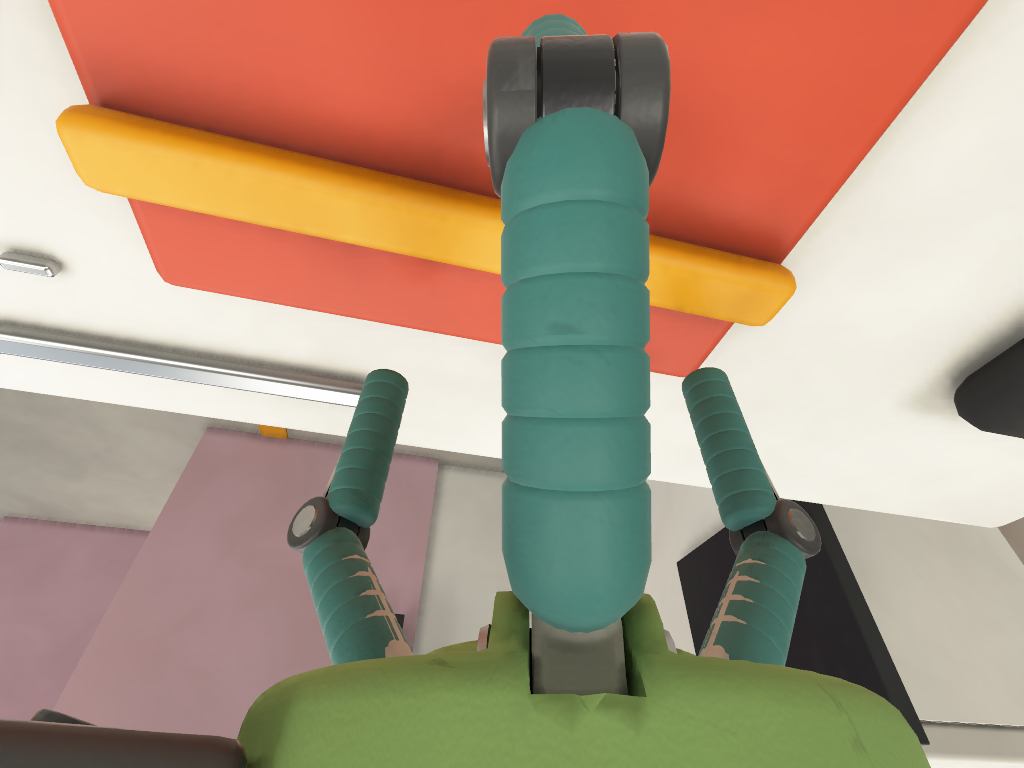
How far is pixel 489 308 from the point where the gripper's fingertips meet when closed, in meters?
0.038

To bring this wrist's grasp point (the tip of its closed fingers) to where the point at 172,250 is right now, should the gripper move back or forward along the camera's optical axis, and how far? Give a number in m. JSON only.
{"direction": "forward", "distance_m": 0.019}

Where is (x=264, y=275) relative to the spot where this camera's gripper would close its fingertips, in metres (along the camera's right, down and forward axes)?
(-0.090, -0.015, 0.025)

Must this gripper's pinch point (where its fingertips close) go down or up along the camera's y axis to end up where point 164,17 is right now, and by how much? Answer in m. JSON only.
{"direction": "up", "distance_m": 0.059}

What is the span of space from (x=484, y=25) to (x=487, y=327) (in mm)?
88

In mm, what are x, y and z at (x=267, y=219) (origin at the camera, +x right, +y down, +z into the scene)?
(-65, -44, 125)

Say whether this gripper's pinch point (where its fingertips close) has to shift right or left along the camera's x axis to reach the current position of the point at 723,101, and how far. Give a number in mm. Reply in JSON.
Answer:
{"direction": "right", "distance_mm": 42}

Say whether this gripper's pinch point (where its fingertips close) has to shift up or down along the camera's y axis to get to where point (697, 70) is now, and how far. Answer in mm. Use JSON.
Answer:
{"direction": "up", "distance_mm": 51}

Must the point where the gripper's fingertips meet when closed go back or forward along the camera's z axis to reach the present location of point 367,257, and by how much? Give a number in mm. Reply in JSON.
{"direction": "forward", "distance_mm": 19}

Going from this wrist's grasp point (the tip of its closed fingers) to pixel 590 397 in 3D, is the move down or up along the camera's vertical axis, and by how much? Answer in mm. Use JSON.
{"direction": "down", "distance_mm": 22}

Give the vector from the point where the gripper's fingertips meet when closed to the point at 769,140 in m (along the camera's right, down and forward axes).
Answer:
(0.056, -0.041, -0.009)

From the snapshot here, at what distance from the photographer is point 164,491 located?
2.229 metres

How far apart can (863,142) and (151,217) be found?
198 millimetres

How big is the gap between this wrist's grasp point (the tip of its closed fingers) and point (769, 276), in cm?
6.8

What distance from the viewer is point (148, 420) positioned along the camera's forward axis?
1.798m

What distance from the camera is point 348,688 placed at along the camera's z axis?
40 mm

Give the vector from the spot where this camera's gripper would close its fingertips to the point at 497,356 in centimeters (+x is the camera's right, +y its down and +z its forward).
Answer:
(-1.6, 0.8, 8.7)

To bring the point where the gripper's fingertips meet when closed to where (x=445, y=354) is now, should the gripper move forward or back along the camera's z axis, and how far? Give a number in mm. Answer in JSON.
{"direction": "forward", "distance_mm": 87}

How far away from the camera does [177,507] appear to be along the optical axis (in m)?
1.609
